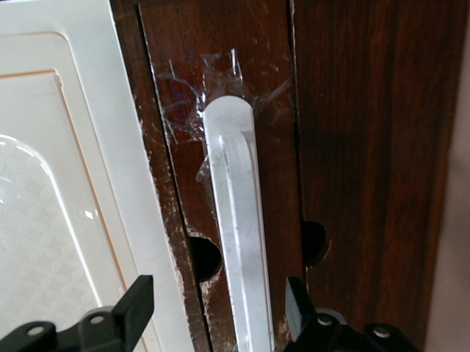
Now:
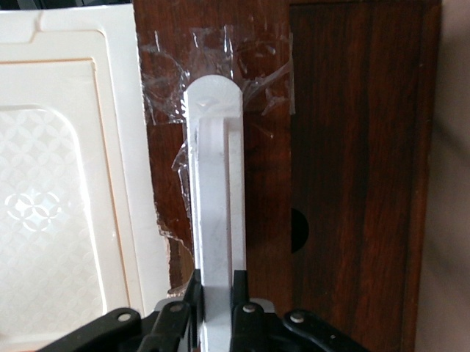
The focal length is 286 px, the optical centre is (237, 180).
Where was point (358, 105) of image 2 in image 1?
[381, 104]
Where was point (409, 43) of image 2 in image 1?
[437, 27]
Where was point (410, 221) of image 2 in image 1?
[429, 218]
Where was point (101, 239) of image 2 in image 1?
[99, 278]
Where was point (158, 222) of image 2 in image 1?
[182, 281]
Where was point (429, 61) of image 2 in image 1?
[456, 47]
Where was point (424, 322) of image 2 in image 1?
[438, 309]
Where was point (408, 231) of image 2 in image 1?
[427, 228]
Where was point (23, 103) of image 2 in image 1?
out of view
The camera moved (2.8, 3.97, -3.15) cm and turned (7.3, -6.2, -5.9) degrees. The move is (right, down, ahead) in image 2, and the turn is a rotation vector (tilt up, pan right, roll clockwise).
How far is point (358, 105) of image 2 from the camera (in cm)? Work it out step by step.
Same point in image 1: (381, 104)
Lens distortion: small
With the camera's turn undone = (381, 104) rotated by (-7.3, 6.2, 5.9) degrees = (424, 156)
Parallax in x = 424 - 358 = 66 px
Pixels from centre = 424 - 237 = 187 px
Depth = (focal length × move right - pixels from centre × move ahead) / parallax = (286 × 2.8 - 187 × (-3.15)) / 66 = (800.8 - (-589.05)) / 66 = 1389.85 / 66 = 21.1 cm
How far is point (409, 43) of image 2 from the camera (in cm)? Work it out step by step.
Same point in image 1: (437, 27)
Lens distortion: small
With the camera's turn undone = (437, 27) rotated by (-7.3, 6.2, 5.9) degrees = (488, 83)
Parallax in x = 488 - 409 = 79 px
Pixels from centre = 488 - 237 = 251 px
Depth = (focal length × move right - pixels from centre × move ahead) / parallax = (286 × 2.8 - 251 × (-3.15)) / 79 = (800.8 - (-790.65)) / 79 = 1591.45 / 79 = 20.1 cm
